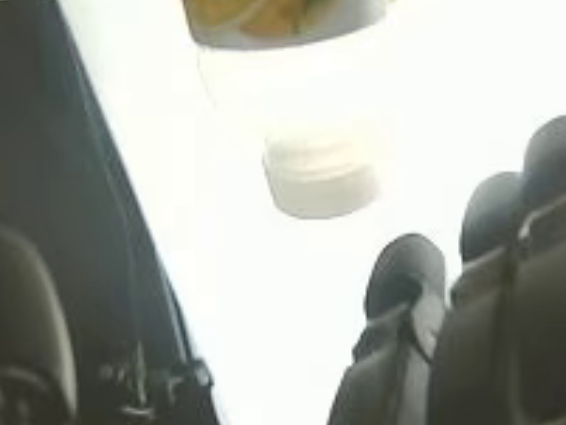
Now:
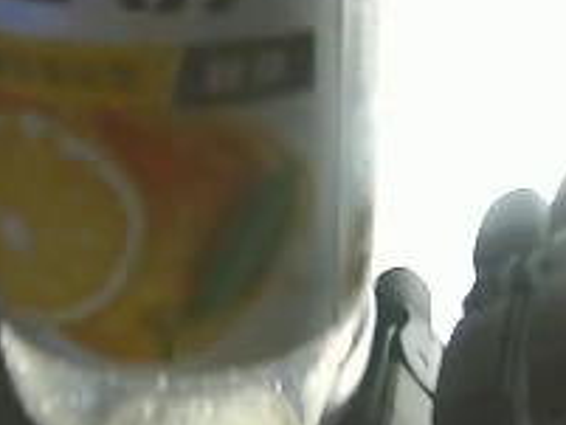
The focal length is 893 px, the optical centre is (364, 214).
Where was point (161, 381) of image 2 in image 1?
moved
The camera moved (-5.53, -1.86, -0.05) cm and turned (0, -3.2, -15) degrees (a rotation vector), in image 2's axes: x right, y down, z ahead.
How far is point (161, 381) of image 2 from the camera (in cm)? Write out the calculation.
Same point in image 1: it moved, so can't triangulate
Depth ≈ 11.8 cm
